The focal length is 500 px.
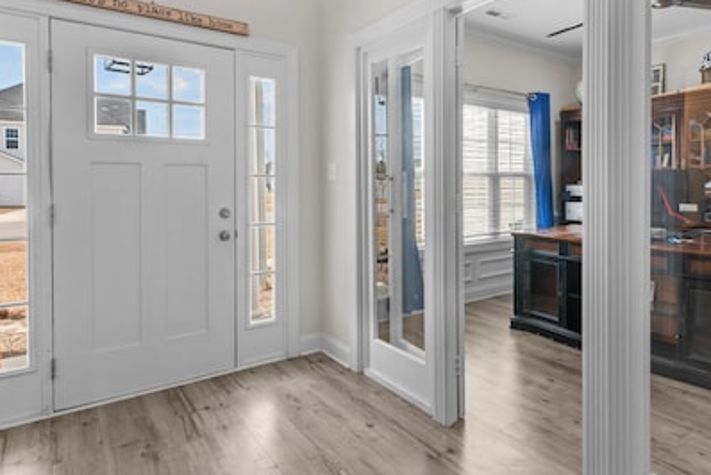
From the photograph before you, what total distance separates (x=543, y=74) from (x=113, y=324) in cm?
501

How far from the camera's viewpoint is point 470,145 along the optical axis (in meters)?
5.29

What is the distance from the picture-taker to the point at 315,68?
3.64 meters

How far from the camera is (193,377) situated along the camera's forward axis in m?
3.43

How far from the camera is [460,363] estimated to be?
2.72 m

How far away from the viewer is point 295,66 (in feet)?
11.6

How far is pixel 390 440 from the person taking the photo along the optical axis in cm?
256

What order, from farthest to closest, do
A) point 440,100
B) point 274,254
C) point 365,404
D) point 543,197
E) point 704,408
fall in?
point 543,197 > point 274,254 > point 365,404 > point 440,100 > point 704,408

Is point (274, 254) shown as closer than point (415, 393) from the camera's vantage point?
No

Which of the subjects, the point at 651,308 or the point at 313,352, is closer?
the point at 651,308

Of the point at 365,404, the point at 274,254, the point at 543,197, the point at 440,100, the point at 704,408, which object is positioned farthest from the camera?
the point at 543,197

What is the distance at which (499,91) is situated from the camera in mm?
5270

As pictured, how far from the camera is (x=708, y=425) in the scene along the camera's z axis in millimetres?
1654

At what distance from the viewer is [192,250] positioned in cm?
333

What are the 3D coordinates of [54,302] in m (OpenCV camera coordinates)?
(-1.61, 0.33, 2.99)

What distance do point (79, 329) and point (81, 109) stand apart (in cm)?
122

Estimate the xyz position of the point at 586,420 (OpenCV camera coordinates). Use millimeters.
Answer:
(873, 679, 1880)

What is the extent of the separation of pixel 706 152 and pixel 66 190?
3086mm

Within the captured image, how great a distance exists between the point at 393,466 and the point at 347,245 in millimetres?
1500

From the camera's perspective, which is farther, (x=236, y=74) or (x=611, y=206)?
(x=236, y=74)

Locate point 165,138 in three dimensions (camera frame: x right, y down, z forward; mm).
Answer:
(-1142, -620, 3172)

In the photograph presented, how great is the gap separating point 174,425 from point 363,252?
1397mm

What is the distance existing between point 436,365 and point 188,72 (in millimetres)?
2324
